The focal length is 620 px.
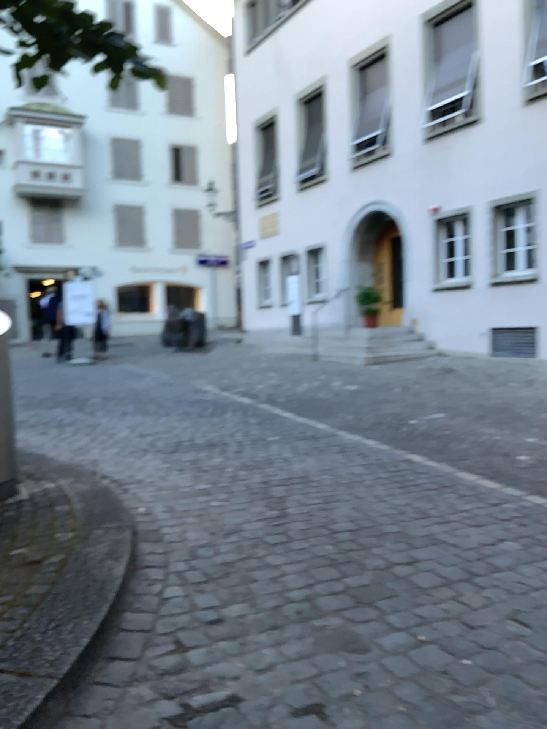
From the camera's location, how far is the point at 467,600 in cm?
274

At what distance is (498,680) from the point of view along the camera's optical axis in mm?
2160

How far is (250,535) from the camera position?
344 cm

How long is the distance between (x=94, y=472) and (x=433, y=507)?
2.31 metres

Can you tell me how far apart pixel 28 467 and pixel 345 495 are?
85.9 inches

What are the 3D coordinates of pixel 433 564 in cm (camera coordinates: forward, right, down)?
(315, 82, 105)

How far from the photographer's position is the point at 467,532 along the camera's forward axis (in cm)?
364

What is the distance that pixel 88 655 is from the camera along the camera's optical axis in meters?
2.13

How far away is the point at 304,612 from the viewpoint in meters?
2.59

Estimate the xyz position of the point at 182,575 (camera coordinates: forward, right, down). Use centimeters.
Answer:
(286, -42, 101)

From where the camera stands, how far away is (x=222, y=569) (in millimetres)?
2963

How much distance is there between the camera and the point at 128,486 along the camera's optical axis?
13.5 ft

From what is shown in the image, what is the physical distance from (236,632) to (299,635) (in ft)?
0.80

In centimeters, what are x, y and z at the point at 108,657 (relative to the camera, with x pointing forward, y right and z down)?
(215, -57, 105)

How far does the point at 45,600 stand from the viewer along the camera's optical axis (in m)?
2.38
